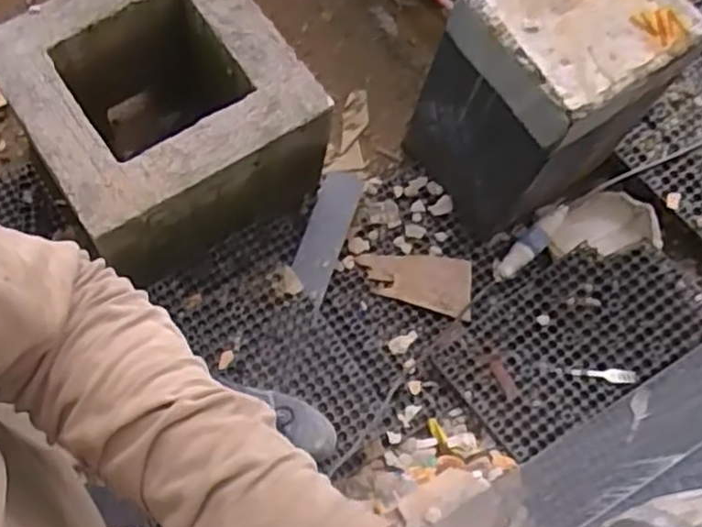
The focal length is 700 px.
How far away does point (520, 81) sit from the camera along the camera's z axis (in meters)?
1.249

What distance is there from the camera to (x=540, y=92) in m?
1.226

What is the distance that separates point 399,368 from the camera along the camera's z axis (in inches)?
58.31

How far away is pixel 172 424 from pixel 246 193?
108.0 centimetres

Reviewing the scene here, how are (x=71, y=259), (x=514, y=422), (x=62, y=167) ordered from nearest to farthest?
(x=71, y=259), (x=62, y=167), (x=514, y=422)

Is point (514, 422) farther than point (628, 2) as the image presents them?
Yes

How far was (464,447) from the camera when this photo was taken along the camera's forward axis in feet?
4.727

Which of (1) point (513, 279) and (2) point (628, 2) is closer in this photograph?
(2) point (628, 2)

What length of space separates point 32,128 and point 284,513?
112.2 centimetres

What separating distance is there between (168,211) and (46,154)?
239mm

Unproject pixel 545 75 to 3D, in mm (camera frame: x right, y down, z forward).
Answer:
(299, -299, 1210)

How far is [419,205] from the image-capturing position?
1.623 meters

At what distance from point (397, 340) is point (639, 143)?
2.136 ft

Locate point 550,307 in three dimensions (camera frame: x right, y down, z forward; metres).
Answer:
(0.392, 0.092, 1.531)

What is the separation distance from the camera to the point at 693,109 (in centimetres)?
164.6

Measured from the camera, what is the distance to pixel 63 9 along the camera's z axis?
127.1 cm

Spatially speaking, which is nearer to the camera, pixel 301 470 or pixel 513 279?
pixel 301 470

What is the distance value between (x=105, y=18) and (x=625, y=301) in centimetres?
115.8

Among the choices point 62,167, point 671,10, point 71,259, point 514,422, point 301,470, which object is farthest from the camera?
point 514,422

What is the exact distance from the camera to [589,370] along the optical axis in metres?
1.486

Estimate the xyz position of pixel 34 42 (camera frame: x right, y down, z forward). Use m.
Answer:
(-0.592, -0.415, 1.236)

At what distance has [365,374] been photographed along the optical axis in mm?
1458

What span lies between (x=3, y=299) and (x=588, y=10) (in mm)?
1175
